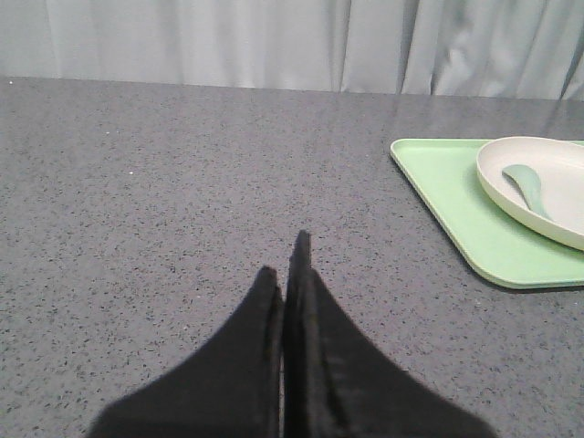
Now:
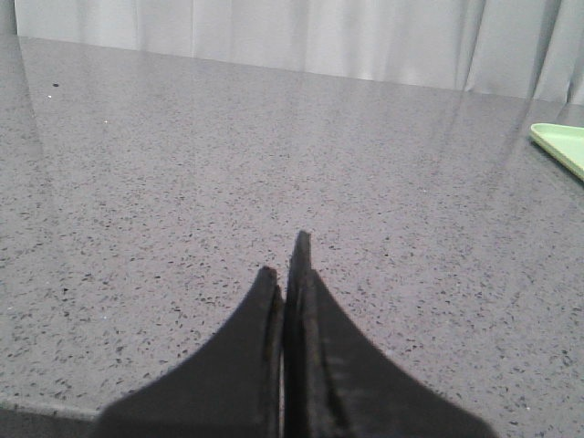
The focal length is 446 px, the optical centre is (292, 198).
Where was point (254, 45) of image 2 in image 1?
[125, 59]
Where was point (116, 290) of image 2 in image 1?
out of view
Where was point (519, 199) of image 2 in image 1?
[374, 240]
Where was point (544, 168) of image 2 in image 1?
[400, 193]
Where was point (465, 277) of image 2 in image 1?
hidden
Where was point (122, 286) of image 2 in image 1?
out of view
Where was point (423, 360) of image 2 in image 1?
out of view
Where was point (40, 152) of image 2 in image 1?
out of view
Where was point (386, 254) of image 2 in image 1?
hidden
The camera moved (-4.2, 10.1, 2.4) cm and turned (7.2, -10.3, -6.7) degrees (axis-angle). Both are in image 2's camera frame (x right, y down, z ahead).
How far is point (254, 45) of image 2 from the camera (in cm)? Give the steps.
In image 1: (125, 59)
Lens distortion: small
Corrected for the turn = (125, 59) rotated by (-7.2, 10.3, 6.7) degrees = (228, 111)
Shift in y = 111 - 45 = 66 px
Pixels from centre = 111 - 198 = -87 px
Depth = (focal length * move down - pixels from centre * move ahead) / shift = (446 * 10.1 - (-87) * 2.4) / 66 = (4504.6 - (-208.8)) / 66 = 4713.4 / 66 = 71.4 cm
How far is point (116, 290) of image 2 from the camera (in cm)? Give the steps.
In image 1: out of view, so can't triangulate
Depth by eye ~ 21.8 cm
